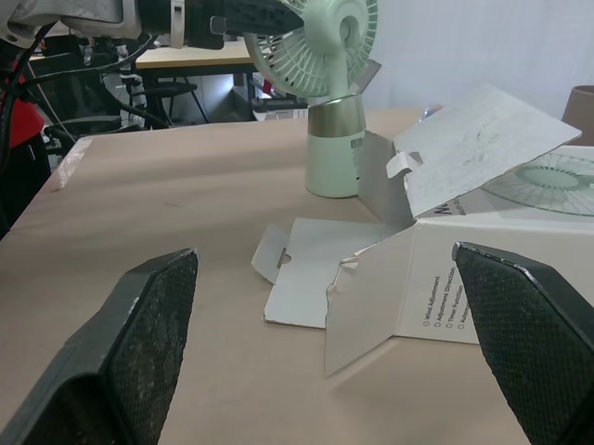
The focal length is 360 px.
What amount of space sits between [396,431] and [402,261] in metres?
0.079

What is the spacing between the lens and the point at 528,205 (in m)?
0.186

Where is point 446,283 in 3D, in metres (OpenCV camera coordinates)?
(0.076, 0.030, 0.183)

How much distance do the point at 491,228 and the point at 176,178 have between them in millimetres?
356

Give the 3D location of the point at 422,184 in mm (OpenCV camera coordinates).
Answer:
(67, -21, 193)

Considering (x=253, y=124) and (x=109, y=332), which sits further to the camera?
(x=253, y=124)

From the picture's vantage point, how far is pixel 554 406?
6.4 centimetres

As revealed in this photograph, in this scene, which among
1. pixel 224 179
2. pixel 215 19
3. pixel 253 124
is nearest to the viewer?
pixel 215 19

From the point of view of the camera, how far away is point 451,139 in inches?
8.79

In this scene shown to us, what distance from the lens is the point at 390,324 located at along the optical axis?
0.197 m

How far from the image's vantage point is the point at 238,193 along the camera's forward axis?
1.293 ft

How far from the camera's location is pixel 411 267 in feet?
0.588

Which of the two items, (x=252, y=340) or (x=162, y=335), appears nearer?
(x=162, y=335)

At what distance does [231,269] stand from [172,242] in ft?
0.224

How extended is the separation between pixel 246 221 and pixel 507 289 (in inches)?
11.12

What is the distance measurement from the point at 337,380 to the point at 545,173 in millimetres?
181

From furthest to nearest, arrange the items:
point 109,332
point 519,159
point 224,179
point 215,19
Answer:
point 224,179 → point 215,19 → point 519,159 → point 109,332

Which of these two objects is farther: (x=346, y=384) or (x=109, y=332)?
(x=346, y=384)

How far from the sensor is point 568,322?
0.200 ft

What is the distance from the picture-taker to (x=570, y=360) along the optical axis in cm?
6.0

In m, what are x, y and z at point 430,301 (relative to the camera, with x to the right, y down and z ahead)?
(0.070, 0.041, 0.191)

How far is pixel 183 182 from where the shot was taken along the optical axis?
422 mm

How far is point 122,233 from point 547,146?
1.033ft
